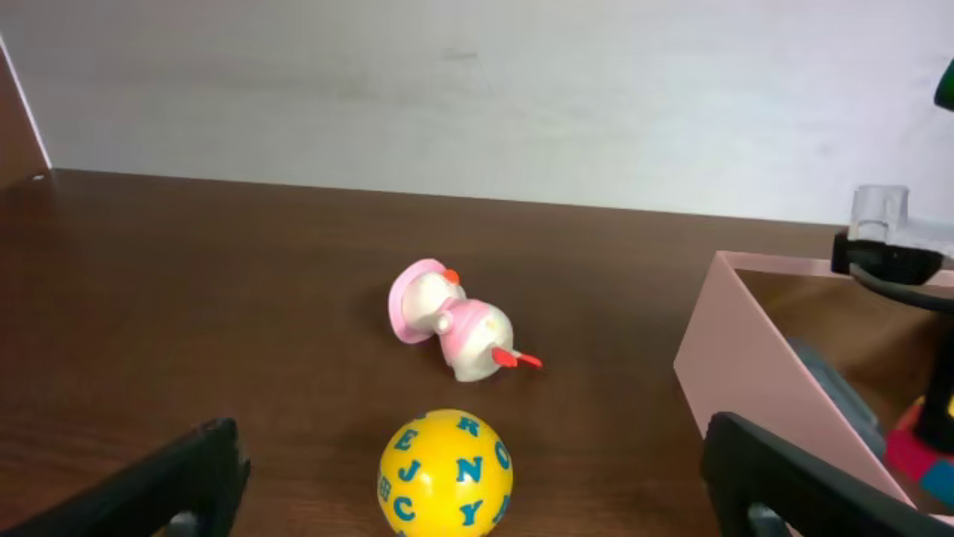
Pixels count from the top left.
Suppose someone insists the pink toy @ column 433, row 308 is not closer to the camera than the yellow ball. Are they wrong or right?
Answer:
right
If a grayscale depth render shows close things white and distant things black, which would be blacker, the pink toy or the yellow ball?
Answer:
the pink toy
